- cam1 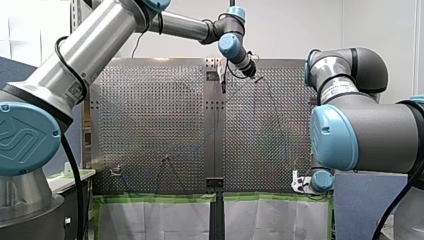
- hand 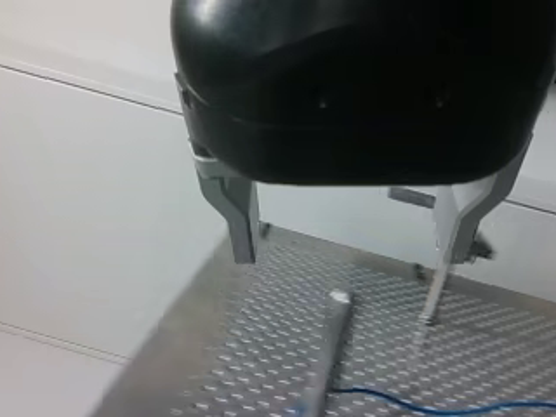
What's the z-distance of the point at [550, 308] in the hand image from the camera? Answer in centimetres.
67.3 centimeters.

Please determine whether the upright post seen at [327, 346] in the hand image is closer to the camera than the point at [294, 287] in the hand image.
Yep.

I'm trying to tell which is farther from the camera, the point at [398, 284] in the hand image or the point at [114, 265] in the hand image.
The point at [114, 265] in the hand image.

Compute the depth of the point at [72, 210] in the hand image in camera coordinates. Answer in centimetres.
129.1 centimeters.

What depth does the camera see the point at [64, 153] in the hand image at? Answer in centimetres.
124.8 centimeters.

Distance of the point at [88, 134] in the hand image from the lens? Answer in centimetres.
122.4 centimeters.

